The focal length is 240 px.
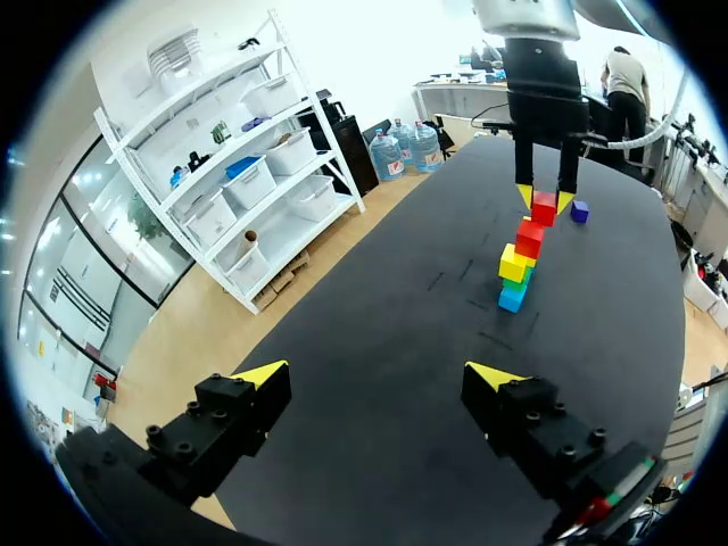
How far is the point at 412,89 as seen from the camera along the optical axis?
77.03 inches

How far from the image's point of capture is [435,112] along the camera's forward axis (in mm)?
2158

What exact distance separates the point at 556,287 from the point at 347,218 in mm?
1644

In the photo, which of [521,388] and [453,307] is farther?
[453,307]

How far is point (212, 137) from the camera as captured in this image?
1.109m

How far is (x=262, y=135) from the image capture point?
1.370m

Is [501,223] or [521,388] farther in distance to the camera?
[501,223]

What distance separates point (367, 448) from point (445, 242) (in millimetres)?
341

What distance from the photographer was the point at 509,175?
48.1 cm

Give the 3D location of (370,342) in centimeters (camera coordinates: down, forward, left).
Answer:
(9.1, 32.7, 0.6)

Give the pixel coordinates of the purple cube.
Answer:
(579,209)

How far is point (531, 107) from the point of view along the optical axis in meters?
0.133

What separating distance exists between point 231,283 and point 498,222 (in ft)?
4.652

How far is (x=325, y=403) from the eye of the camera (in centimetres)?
28.6

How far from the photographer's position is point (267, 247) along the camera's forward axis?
1.601 metres

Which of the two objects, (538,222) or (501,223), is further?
(501,223)

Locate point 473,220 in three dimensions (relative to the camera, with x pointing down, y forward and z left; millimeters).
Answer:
(-110, 418, -188)

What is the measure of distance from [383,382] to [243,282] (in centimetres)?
136.5
